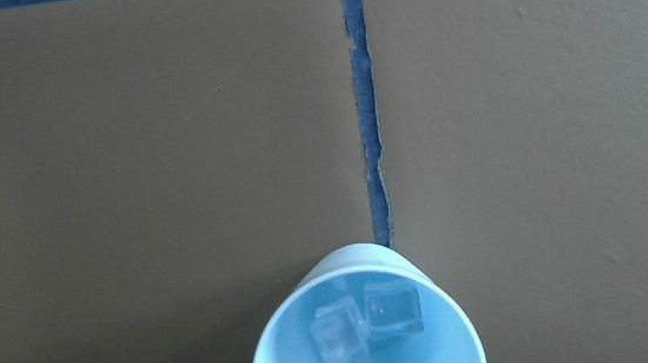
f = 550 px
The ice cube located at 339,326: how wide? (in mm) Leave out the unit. 24
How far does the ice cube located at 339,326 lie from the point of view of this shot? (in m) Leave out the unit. 0.255
